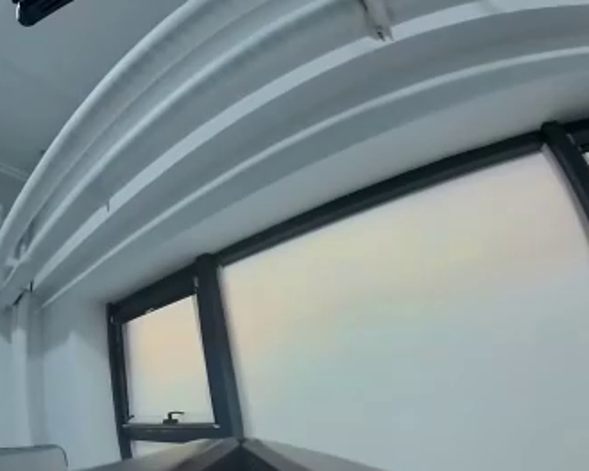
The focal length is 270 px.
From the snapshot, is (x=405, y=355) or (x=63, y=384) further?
(x=63, y=384)

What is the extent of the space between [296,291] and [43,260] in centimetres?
143.7

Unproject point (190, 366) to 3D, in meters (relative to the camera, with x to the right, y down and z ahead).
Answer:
(-0.530, 0.661, 1.206)

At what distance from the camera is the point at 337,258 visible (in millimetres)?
1129

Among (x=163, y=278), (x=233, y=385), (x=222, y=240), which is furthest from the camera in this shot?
(x=163, y=278)

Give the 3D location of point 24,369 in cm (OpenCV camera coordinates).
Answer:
(-192.6, 84.3, 117.6)

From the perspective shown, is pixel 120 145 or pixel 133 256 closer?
pixel 120 145

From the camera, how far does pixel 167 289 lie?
1.377 metres

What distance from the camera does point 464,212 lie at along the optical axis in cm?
100.7

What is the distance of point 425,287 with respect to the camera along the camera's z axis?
37.98 inches

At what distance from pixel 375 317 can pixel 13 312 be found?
254.7 cm

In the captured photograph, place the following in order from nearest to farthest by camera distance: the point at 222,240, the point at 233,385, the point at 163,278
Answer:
the point at 233,385, the point at 222,240, the point at 163,278

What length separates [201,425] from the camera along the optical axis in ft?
3.352

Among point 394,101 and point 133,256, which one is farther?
point 133,256

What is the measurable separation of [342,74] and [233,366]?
1.243m

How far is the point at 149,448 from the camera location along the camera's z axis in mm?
1101

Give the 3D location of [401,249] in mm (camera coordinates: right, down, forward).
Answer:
(414, 43, 1045)

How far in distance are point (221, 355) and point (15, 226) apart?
3.877 feet

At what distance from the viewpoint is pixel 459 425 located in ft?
2.424

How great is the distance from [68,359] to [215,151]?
1.535m

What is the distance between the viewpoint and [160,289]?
4.601 feet

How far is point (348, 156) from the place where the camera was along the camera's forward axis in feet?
3.114

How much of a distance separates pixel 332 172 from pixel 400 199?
0.318 m
